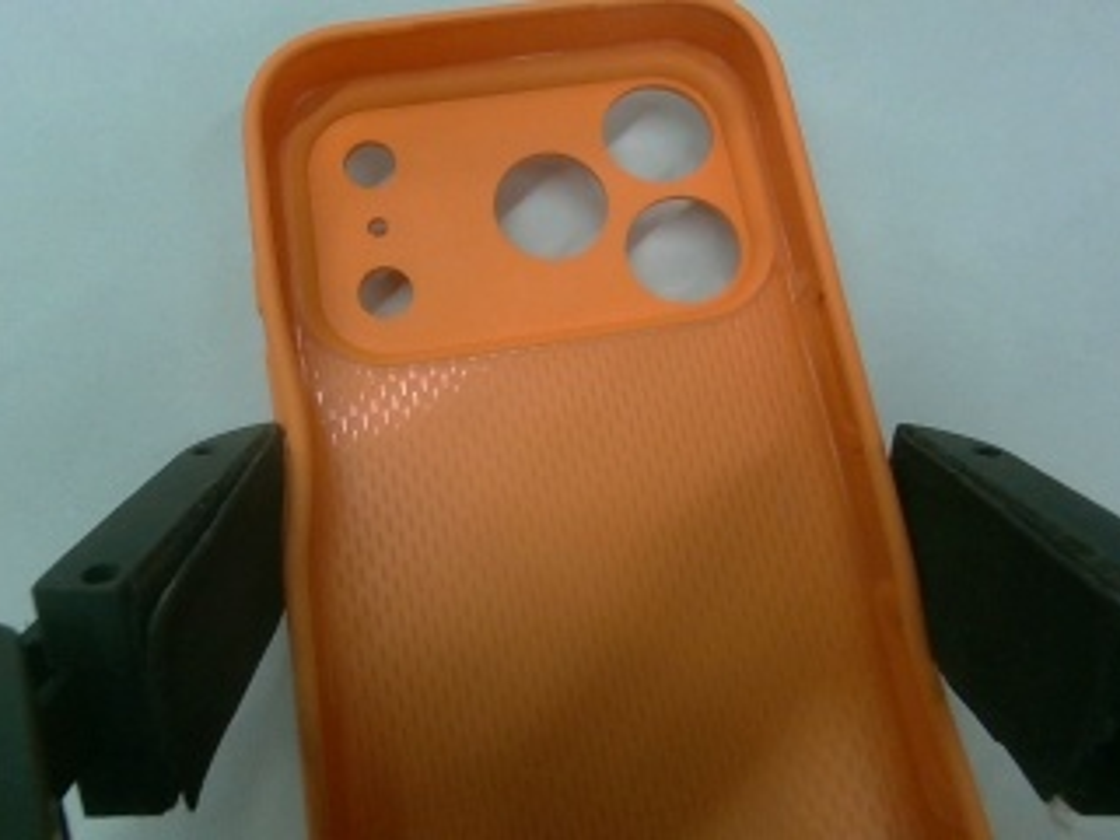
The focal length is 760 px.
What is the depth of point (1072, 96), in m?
0.128
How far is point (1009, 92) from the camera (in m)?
0.128
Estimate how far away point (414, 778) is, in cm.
8.3
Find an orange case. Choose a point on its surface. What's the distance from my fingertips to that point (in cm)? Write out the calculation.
Where the fingertips would meet: pixel (577, 470), depth ≈ 11.4 cm
Orange case: pixel (607, 624), depth ≈ 8.7 cm
Forward = object depth - fingertip depth = 8.7 - 11.4 = -2.7 cm
Right of the fingertips ≈ 0.1 cm
Down from the fingertips ≈ 1.6 cm
Straight-line distance = √(forward² + right² + down²) = √((-2.7)² + 0.1² + 1.6²) = 3.1 cm
